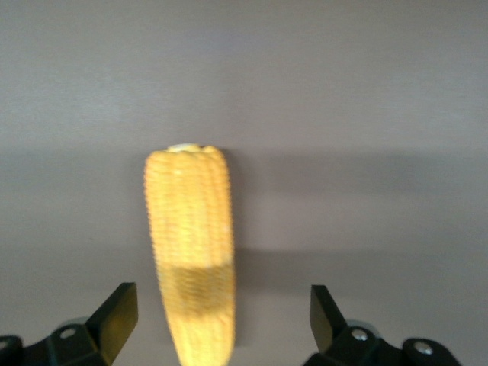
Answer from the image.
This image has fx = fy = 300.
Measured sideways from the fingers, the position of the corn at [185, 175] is 0.023 m left.
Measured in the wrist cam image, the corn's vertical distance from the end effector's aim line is 0.064 m up.
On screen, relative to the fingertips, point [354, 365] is lower.
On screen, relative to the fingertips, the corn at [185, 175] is higher.
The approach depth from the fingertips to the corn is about 0.009 m.
